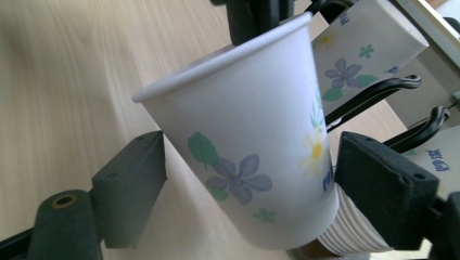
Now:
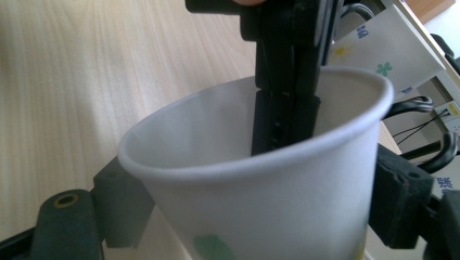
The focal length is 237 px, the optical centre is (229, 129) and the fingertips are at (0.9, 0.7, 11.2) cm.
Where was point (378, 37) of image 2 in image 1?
[358, 22]
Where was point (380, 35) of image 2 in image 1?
[360, 19]
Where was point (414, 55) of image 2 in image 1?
[393, 36]
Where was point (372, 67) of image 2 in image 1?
[355, 51]
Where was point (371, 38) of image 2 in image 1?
[352, 23]
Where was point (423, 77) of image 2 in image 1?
[406, 56]
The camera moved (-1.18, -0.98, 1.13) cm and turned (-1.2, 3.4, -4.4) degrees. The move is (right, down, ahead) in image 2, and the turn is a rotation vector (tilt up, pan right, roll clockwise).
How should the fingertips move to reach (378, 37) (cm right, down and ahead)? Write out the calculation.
In image 1: (358, 22)
Lens distortion: small
Corrected for the turn = (358, 22) rotated by (1.2, -3.4, 4.4) degrees = (349, 29)
Disparity in x = 349 - 378 = -29 px
Pixels from centre = 349 - 229 = 120 px
Depth = (focal length * move right - pixels from centre * move ahead) / disparity = (237 * (-1.18) - 120 * 1.13) / (-29) = (-279.66 - 135.6) / (-29) = -415.26 / (-29) = 14.3 cm
Right of the camera = (x - centre x) * depth / focal length = (378 - 229) * 14.3 / 237 = 9.0 cm
Down from the camera = (y - centre y) * depth / focal length = (37 - 129) * 14.3 / 237 = -5.6 cm
Offset = (right, down, depth) - fingertips = (9.0, -5.6, 14.3) - (0.9, 0.7, 11.2) = (8.1, -6.3, 3.1) cm
Between the fingers? no
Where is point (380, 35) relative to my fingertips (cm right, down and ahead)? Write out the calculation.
In image 1: (360, 19)
Lens distortion: small
Corrected for the turn = (360, 19) rotated by (1.2, -3.4, 4.4) degrees = (351, 26)
Disparity in x = 351 - 380 = -29 px
Pixels from centre = 351 - 229 = 122 px
Depth = (focal length * move right - pixels from centre * move ahead) / disparity = (237 * (-1.18) - 122 * 1.13) / (-29) = (-279.66 - 137.86) / (-29) = -417.52 / (-29) = 14.4 cm
Right of the camera ≈ 9.3 cm
Down from the camera ≈ -5.8 cm
Offset = (right, down, depth) - fingertips = (9.3, -5.8, 14.4) - (0.9, 0.7, 11.2) = (8.4, -6.5, 3.2) cm
Between the fingers? no
